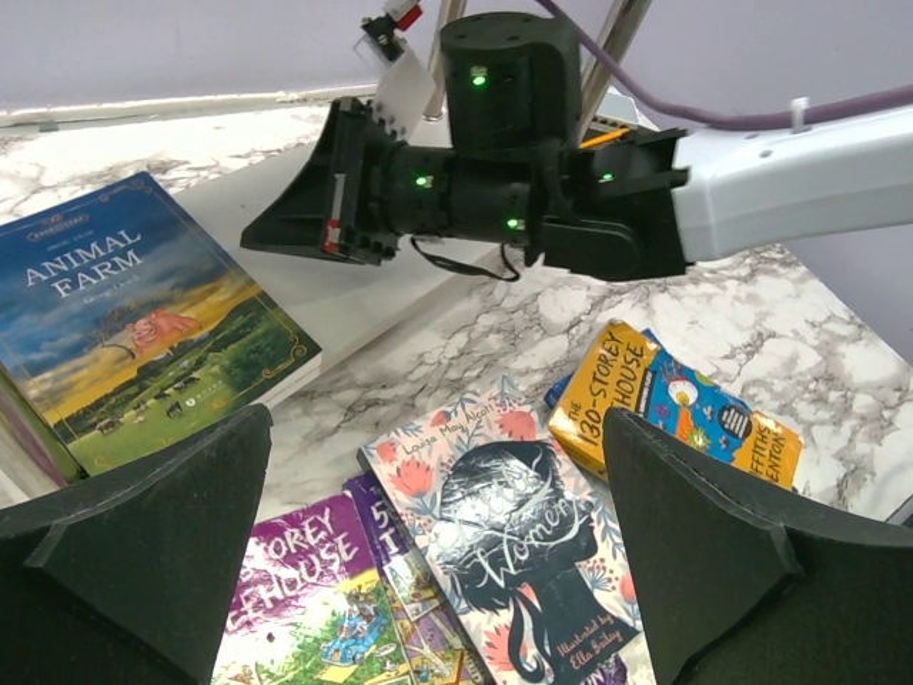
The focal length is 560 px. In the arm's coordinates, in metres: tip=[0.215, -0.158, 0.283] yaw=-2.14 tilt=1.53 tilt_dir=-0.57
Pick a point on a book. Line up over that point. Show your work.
Book: at (308, 621)
Where the gripper would land: (350, 620)
Error right in the picture ≈ -0.024 m
Error up in the picture ≈ -0.001 m
Picture right, in the arm's axes = (cos(yaw), sin(yaw)) = (cos(-2.14), sin(-2.14)) = (-0.539, -0.842)
Picture up, in the arm's axes = (-sin(yaw), cos(yaw)) = (0.842, -0.539)
Move = error right × picture right + error up × picture up = -0.024 × (-0.539, -0.842) + (-0.001) × (0.842, -0.539) = (0.012, 0.021) m
Goal = tip + move = (0.215, -0.158) + (0.012, 0.021) = (0.227, -0.137) m
Distance to move = √(0.012² + 0.021²) = 0.024 m
Lined up already (within 0.02 m)? 0.024 ≥ 0.02, so no
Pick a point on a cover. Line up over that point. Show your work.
Cover: at (518, 541)
Where the gripper would land: (350, 620)
Error right in the picture ≈ 0.104 m
Error up in the picture ≈ 0.051 m
Picture right, in the arm's axes = (cos(yaw), sin(yaw)) = (cos(-2.14), sin(-2.14)) = (-0.539, -0.842)
Picture up, in the arm's axes = (-sin(yaw), cos(yaw)) = (0.842, -0.539)
Move = error right × picture right + error up × picture up = 0.104 × (-0.539, -0.842) + 0.051 × (0.842, -0.539) = (-0.013, -0.115) m
Goal = tip + move = (0.215, -0.158) + (-0.013, -0.115) = (0.202, -0.273) m
Distance to move = √((-0.013)² + (-0.115)²) = 0.116 m
Lined up already (within 0.02 m)? 0.116 ≥ 0.02, so no
